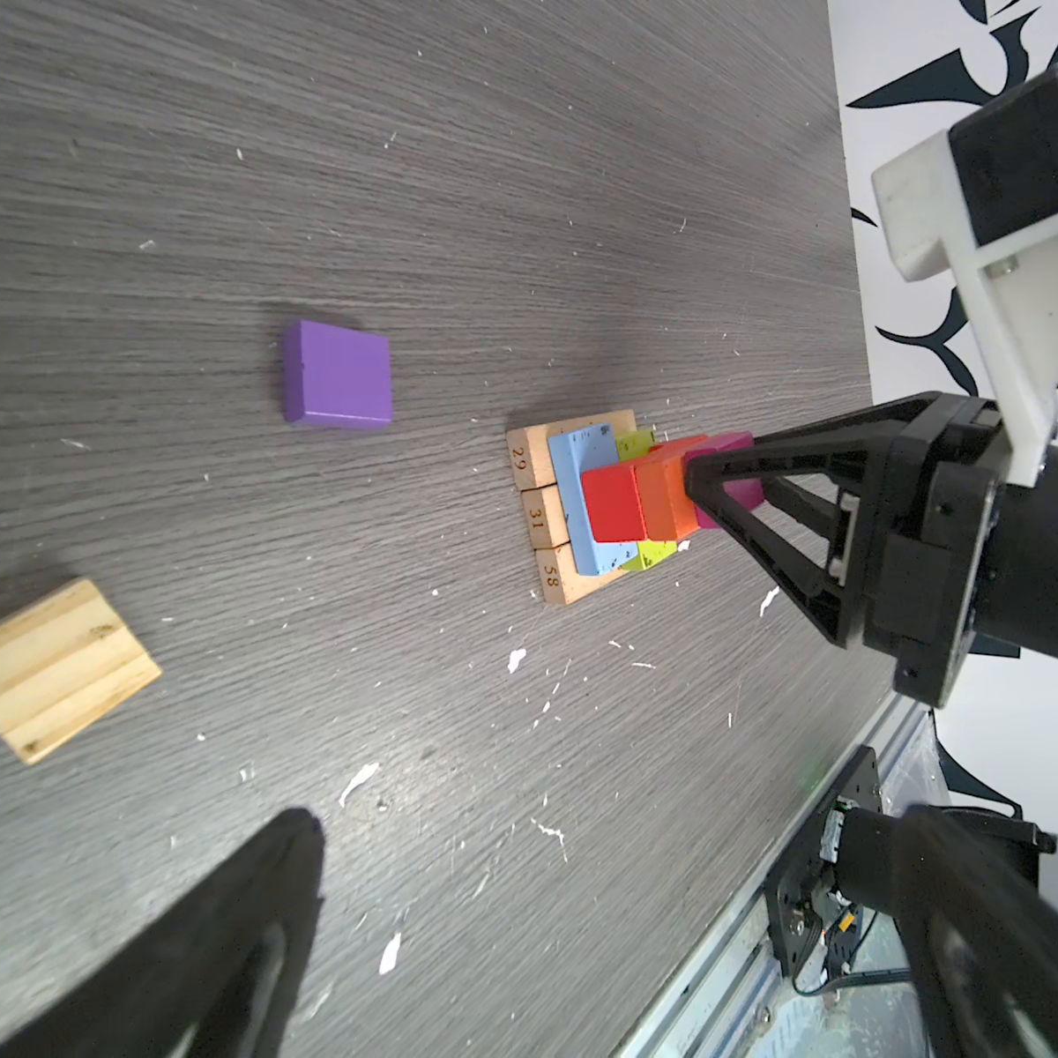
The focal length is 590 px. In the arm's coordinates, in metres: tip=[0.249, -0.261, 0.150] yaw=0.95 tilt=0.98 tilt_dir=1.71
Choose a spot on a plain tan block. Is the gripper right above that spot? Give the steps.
Plain tan block: at (59, 663)
Where the gripper would land: (271, 725)
Offset right in the image ≈ -0.053 m
Offset up in the image ≈ 0.023 m
Image right, in the arm's axes = (cos(yaw), sin(yaw)) = (cos(0.95), sin(0.95)) = (0.582, 0.813)
Image up, in the arm's axes = (-sin(yaw), cos(yaw)) = (-0.813, 0.582)
Move = offset right * image right + offset up * image up = -0.053 * (0.582, 0.813) + 0.023 * (-0.813, 0.582) = (-0.050, -0.030) m
New position = tip + move = (0.249, -0.261) + (-0.050, -0.030) = (0.199, -0.291) m
Length of the move = sqrt((-0.050)^2 + (-0.030)^2) = 0.058 m
Lined up (within 0.02 m)? 0.058 >= 0.02, so no
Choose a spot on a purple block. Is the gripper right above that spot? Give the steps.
Purple block: at (335, 361)
Where the gripper would land: (271, 725)
Offset right in the image ≈ 0.005 m
Offset up in the image ≈ 0.110 m
Image right, in the arm's axes = (cos(yaw), sin(yaw)) = (cos(0.95), sin(0.95)) = (0.582, 0.813)
Image up, in the arm's axes = (-sin(yaw), cos(yaw)) = (-0.813, 0.582)
Move = offset right * image right + offset up * image up = 0.005 * (0.582, 0.813) + 0.110 * (-0.813, 0.582) = (-0.087, 0.068) m
New position = tip + move = (0.249, -0.261) + (-0.087, 0.068) = (0.162, -0.193) m
Length of the move = sqrt((-0.087)^2 + 0.068^2) = 0.110 m
Lined up (within 0.02 m)? 0.110 >= 0.02, so no
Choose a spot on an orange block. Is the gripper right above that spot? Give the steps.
Orange block: at (659, 472)
Where the gripper would land: (271, 725)
Offset right in the image ≈ 0.105 m
Offset up in the image ≈ 0.081 m
Image right, in the arm's axes = (cos(yaw), sin(yaw)) = (cos(0.95), sin(0.95)) = (0.582, 0.813)
Image up, in the arm's axes = (-sin(yaw), cos(yaw)) = (-0.813, 0.582)
Move = offset right * image right + offset up * image up = 0.105 * (0.582, 0.813) + 0.081 * (-0.813, 0.582) = (-0.005, 0.133) m
New position = tip + move = (0.249, -0.261) + (-0.005, 0.133) = (0.244, -0.128) m
Length of the move = sqrt((-0.005)^2 + 0.133^2) = 0.133 m
Lined up (within 0.02 m)? 0.133 >= 0.02, so no
